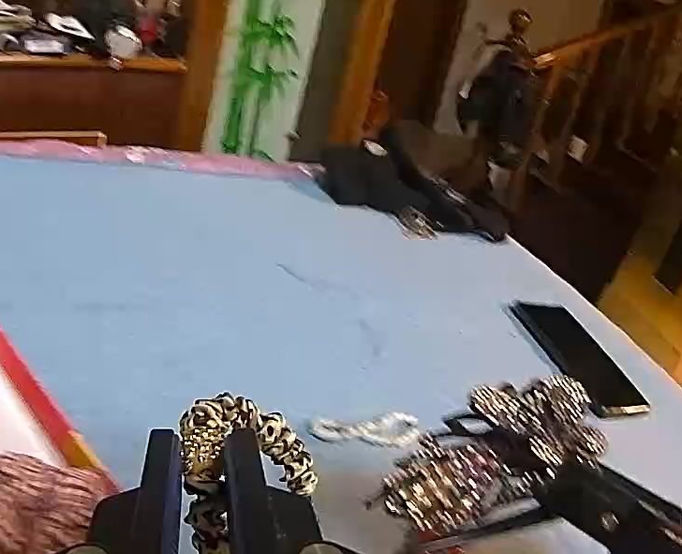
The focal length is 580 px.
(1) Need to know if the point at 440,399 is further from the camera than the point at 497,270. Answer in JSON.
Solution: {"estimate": false}
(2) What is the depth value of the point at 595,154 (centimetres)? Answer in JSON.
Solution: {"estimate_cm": 315.8}
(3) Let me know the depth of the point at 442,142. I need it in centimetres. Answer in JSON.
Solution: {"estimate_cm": 447.2}
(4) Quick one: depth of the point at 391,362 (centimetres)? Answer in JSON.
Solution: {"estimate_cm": 41.6}
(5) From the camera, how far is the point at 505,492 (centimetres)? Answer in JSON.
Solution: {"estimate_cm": 16.6}
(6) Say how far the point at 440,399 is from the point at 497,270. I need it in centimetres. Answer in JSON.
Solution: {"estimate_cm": 28.2}
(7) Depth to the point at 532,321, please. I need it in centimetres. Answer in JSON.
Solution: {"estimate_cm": 53.2}
